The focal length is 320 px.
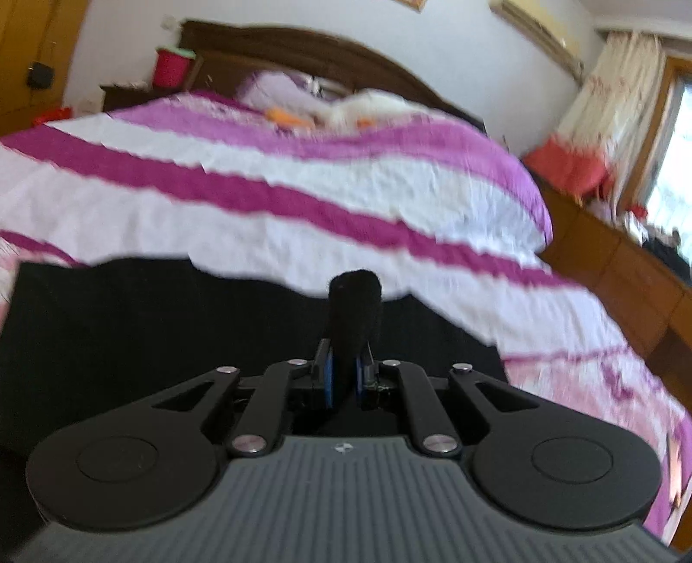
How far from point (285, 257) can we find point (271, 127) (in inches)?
41.53

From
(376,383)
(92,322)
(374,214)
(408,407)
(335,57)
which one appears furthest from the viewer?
(335,57)

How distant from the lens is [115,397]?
0.491ft

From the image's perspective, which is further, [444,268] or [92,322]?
[444,268]

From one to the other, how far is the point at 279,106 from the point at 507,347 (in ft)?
5.41

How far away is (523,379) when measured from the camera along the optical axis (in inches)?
13.21

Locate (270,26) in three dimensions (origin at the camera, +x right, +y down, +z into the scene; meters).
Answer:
(-0.462, -1.492, 1.513)

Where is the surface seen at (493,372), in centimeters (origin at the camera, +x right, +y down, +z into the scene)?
(16.3, 11.0, 32.0)

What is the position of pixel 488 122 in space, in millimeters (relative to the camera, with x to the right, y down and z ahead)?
(1042, -1097, 2031)

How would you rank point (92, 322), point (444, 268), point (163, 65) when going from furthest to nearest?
point (163, 65)
point (444, 268)
point (92, 322)

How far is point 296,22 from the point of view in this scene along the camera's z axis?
1558 millimetres

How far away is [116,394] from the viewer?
0.15 metres

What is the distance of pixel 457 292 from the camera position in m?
0.46

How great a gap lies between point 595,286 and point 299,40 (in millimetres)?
2242

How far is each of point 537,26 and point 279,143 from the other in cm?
214.8

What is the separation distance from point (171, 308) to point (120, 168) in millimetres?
390

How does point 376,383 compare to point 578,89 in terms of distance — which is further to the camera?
point 578,89

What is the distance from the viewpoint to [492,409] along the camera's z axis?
6.9 cm

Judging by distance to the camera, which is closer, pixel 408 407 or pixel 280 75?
pixel 408 407

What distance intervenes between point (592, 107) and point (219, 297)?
2693 mm

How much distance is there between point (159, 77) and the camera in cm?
141.3

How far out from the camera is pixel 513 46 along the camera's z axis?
1710 mm

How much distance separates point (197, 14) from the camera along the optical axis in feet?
4.61
